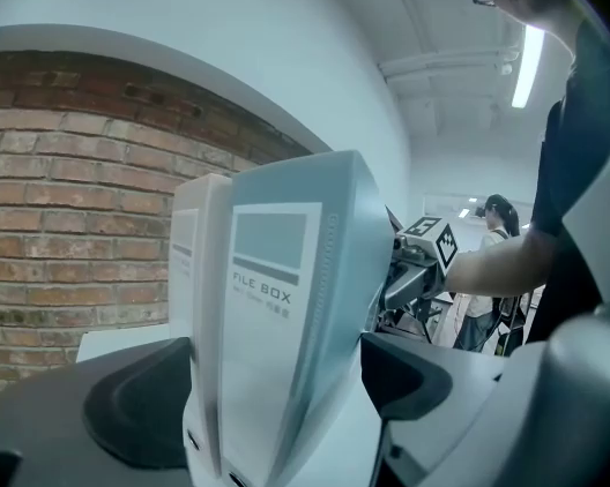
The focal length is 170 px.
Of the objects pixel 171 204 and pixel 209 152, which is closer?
pixel 171 204

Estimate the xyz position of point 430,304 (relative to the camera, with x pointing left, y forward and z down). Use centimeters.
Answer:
(-20.7, 25.2, 9.5)

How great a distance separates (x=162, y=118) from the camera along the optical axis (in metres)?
0.305

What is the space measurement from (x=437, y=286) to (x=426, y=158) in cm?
324.4

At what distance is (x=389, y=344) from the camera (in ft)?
0.214

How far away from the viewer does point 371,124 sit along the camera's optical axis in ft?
3.439

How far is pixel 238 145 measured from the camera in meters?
0.500

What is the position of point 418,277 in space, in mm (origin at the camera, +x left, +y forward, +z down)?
(-148, 210, 42)

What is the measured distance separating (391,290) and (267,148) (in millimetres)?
612

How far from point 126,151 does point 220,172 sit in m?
0.263

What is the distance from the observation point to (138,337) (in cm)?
27.3

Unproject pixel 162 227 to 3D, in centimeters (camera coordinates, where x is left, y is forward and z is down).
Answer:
(35.8, 35.5, -4.5)

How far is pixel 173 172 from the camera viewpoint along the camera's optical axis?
0.361 metres

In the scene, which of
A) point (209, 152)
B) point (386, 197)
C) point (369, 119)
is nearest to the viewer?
point (209, 152)

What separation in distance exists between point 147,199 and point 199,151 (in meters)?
0.195

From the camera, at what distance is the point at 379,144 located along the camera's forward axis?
1.190 metres

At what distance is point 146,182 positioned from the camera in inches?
12.17

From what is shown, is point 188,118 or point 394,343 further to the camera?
point 188,118

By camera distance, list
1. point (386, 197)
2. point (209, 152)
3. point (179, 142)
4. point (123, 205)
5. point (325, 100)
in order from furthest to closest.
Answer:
1. point (386, 197)
2. point (325, 100)
3. point (209, 152)
4. point (179, 142)
5. point (123, 205)

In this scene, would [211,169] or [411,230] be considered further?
[211,169]

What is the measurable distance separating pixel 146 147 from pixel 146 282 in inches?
13.65

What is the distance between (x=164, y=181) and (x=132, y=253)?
7.84 inches

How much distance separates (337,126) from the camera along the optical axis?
70.2 centimetres
